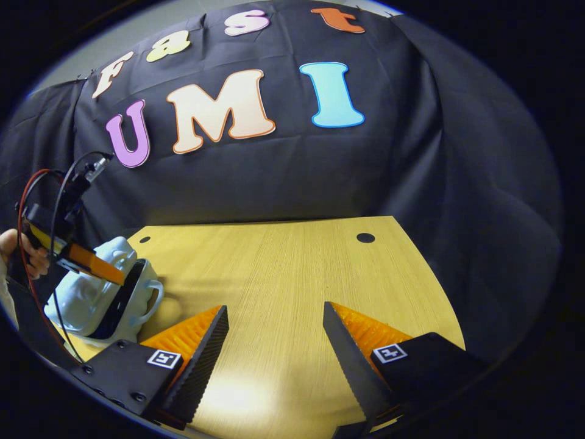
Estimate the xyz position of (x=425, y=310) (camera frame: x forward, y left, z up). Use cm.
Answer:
(29.0, -28.3, -20.4)

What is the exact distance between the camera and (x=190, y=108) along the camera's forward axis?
0.507 metres

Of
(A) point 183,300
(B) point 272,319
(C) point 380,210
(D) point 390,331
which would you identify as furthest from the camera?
(C) point 380,210

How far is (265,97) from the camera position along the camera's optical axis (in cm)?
50.5

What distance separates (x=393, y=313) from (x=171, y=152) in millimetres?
854

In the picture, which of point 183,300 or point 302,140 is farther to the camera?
point 302,140

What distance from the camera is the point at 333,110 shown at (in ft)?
1.694

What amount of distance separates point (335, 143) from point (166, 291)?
2.266ft

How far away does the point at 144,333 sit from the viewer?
10.44 inches

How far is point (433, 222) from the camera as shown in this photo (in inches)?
26.75

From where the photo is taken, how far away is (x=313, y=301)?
1.220 ft

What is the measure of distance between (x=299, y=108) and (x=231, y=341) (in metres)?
0.705

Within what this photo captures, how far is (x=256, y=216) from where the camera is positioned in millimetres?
700

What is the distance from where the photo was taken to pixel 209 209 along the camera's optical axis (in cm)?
69.3

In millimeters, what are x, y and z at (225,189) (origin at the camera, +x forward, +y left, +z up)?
(652, 232, 120)

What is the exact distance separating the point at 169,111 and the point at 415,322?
38.84 inches

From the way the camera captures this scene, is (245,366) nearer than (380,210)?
Yes

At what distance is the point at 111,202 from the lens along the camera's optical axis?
2.235 ft

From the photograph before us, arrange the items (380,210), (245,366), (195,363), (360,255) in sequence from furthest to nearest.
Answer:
(380,210), (360,255), (245,366), (195,363)

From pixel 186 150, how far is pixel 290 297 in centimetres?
62.6

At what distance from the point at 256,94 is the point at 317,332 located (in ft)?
2.410

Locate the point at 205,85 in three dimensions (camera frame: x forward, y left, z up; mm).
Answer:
(472, 283, 540)
